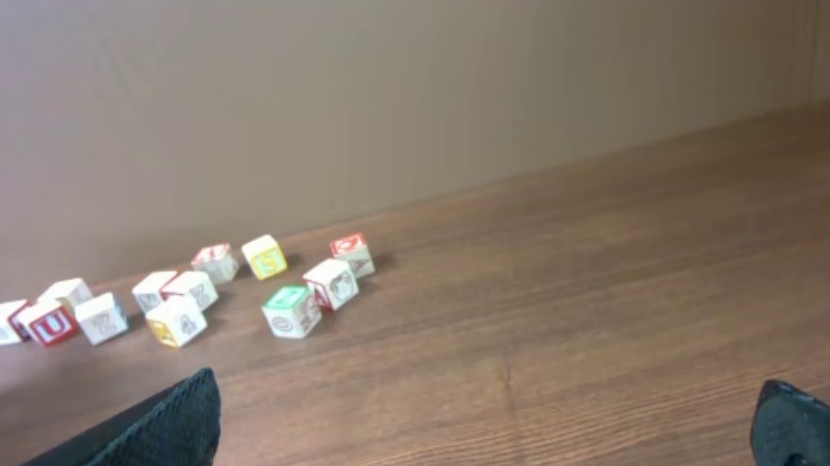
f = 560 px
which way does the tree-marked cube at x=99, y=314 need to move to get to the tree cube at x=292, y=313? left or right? right
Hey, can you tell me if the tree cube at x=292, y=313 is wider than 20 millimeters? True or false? true
